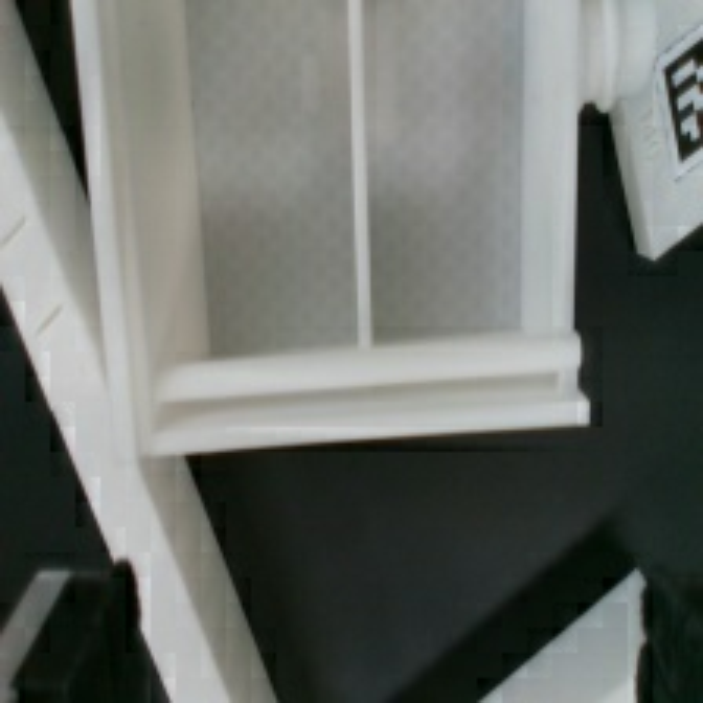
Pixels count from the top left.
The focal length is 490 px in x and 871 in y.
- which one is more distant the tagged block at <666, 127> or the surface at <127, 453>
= tagged block at <666, 127>
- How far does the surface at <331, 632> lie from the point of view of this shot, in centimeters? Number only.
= 21.5
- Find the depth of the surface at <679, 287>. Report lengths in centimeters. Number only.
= 19.4
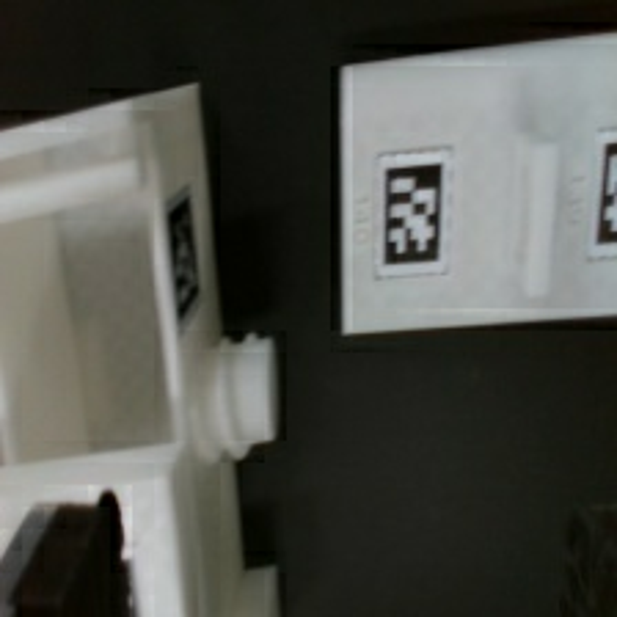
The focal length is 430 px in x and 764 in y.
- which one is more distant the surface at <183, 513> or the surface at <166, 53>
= surface at <166, 53>
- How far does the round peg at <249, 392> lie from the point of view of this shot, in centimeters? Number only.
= 14.4
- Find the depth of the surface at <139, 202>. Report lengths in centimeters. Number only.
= 17.1
